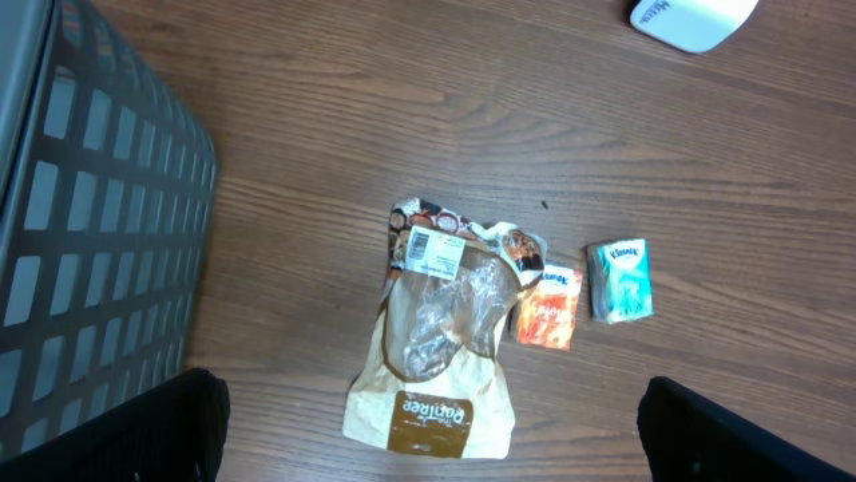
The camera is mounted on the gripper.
Prompt: Please work out how wide the white barcode label at pixel (431, 251) is.
Response: 4.8 cm.

Prompt: Which object lies further away from the lens, the white barcode label at pixel (431, 251) or the dark basket at pixel (80, 255)?
Response: The white barcode label.

